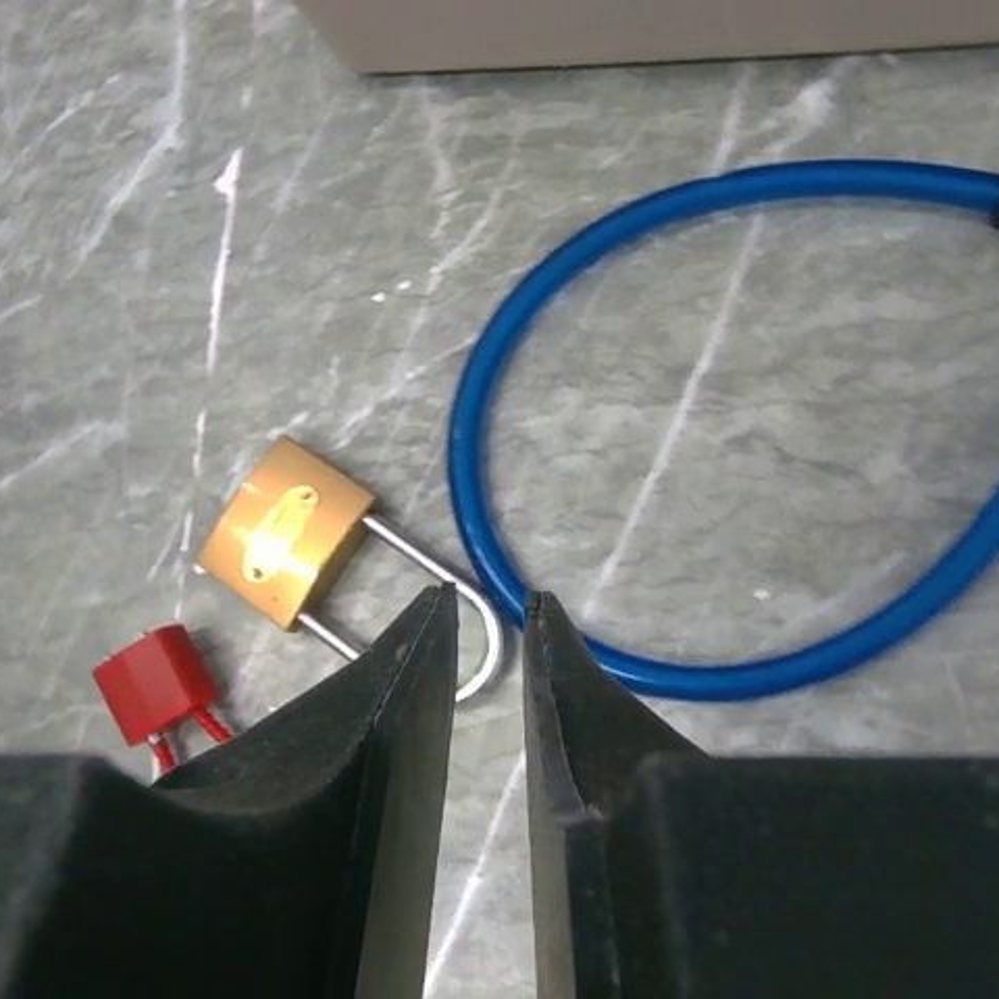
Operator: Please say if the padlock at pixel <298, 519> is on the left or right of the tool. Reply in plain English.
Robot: Aligning the TCP with the padlock at pixel <298, 519> requires a shift to the left.
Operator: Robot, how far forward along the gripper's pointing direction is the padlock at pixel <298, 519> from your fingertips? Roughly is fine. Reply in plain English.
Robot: The forward distance from the fingertips along the gripper's axis to the padlock at pixel <298, 519> is 0.12 m.
